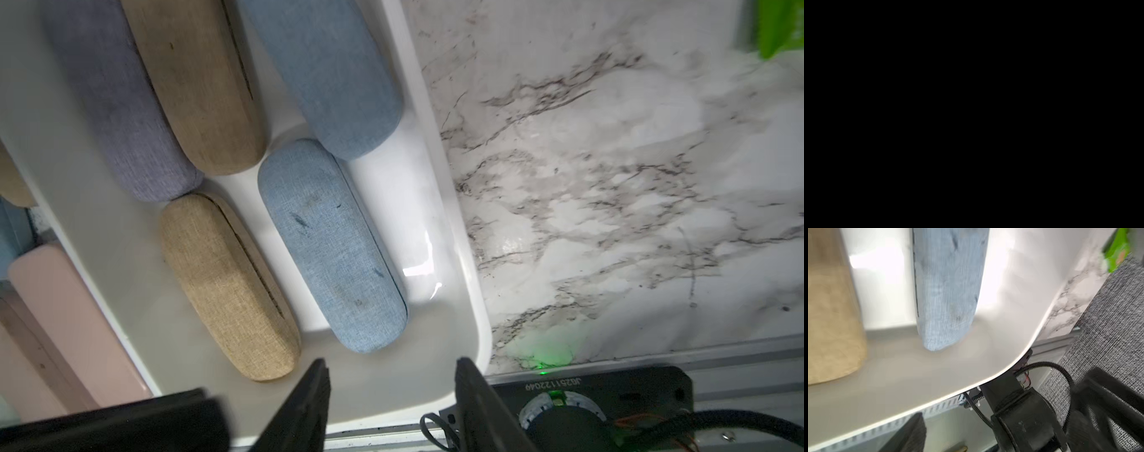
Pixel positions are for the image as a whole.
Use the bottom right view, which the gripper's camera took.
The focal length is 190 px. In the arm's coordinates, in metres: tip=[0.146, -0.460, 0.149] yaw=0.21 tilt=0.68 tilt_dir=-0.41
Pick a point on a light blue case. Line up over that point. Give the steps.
Light blue case: at (950, 256)
Going straight down, the gripper lands at: (919, 295)
Error right in the image ≈ 0.029 m
Error up in the image ≈ 0.026 m
Image right, in the arm's axes = (cos(yaw), sin(yaw)) = (cos(0.21), sin(0.21)) = (0.978, 0.208)
Image up, in the arm's axes = (-sin(yaw), cos(yaw)) = (-0.208, 0.978)
Move = error right * image right + error up * image up = 0.029 * (0.978, 0.208) + 0.026 * (-0.208, 0.978) = (0.023, 0.031) m
Goal = tip + move = (0.146, -0.460) + (0.023, 0.031) = (0.169, -0.429) m
Length of the move = sqrt(0.023^2 + 0.031^2) = 0.039 m
Lined up before moving (within 0.02 m)? 0.039 >= 0.02, so no
